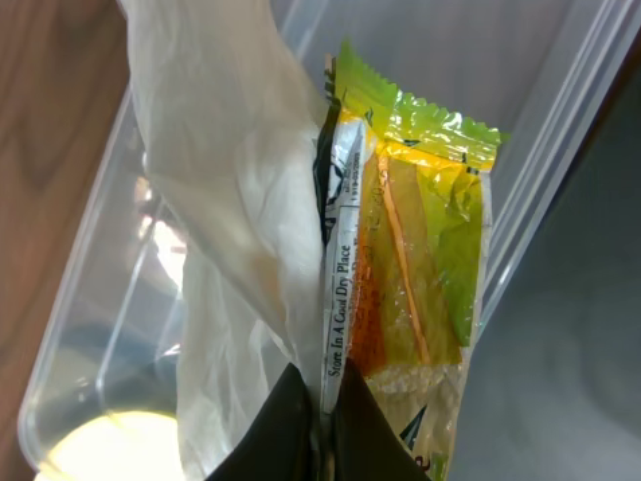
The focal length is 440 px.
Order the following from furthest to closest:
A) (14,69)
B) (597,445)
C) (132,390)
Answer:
(14,69) > (132,390) > (597,445)

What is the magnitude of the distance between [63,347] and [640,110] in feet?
1.145

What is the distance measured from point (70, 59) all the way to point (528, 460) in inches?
13.80

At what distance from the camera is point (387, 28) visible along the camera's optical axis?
0.222 meters

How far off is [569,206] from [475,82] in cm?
7.4

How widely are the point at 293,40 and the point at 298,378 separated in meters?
0.202

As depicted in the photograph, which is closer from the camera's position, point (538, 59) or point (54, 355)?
point (538, 59)

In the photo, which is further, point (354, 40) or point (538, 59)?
point (354, 40)

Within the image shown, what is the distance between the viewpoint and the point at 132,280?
0.269 m

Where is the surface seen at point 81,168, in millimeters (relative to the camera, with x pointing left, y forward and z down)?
(154, 277, -46)

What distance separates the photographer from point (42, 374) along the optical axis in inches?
11.26

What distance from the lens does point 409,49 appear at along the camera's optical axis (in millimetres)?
220

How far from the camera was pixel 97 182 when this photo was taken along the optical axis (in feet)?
0.900

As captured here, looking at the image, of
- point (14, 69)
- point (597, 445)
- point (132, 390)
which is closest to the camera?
point (597, 445)

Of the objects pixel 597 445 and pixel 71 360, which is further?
pixel 71 360

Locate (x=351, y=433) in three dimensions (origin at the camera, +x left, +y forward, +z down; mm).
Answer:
(-5, 65, 29)

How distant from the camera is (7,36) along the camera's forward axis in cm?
28.8

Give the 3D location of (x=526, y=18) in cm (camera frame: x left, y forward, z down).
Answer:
(-9.8, 20.6, -10.6)

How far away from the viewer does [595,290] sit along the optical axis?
202mm

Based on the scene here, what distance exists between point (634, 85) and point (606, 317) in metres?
0.106

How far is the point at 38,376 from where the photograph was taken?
0.288m

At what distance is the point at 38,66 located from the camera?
0.929 feet

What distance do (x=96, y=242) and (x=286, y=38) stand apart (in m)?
0.172
